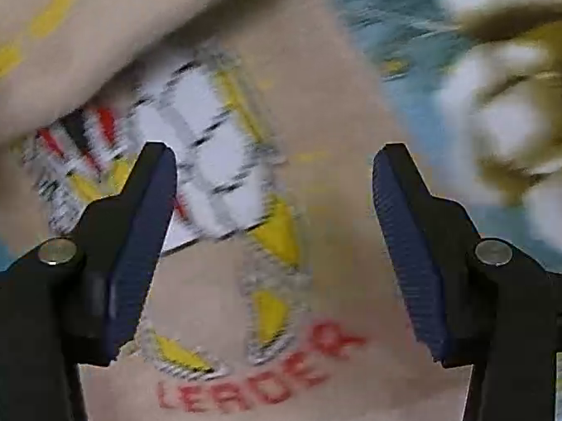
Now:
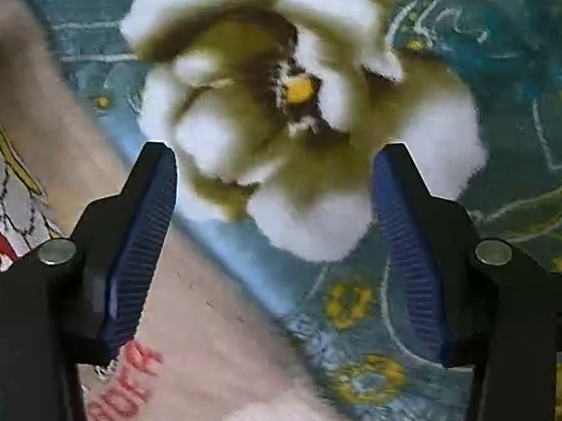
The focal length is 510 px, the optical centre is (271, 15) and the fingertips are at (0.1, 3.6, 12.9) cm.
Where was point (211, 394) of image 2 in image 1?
[412, 380]
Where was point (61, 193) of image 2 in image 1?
[307, 154]
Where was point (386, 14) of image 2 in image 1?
out of view
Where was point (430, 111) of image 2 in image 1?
out of view
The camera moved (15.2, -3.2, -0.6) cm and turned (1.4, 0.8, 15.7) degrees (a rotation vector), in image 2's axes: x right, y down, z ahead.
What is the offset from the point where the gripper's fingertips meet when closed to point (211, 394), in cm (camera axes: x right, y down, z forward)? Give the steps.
In image 1: (412, 380)
Lens distortion: too large to triangulate
Depth ≈ 20.2 cm
Right of the camera ≈ -3.0 cm
Down from the camera ≈ 19.0 cm
Offset = (right, down, depth) - fingertips = (-3.0, 19.0, 20.2) - (0.1, 3.6, 12.9) = (-3.1, 15.4, 7.3) cm
If I closed now, would that point be between the fingertips? no
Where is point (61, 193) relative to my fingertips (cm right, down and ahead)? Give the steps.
In image 1: (307, 154)
Lens distortion: too large to triangulate
Depth ≈ 25.3 cm
Right of the camera ≈ -11.7 cm
Down from the camera ≈ 9.9 cm
Offset = (right, down, depth) - fingertips = (-11.7, 9.9, 25.3) - (0.1, 3.6, 12.9) = (-11.8, 6.3, 12.4) cm
If I closed now, would that point be between the fingertips? no
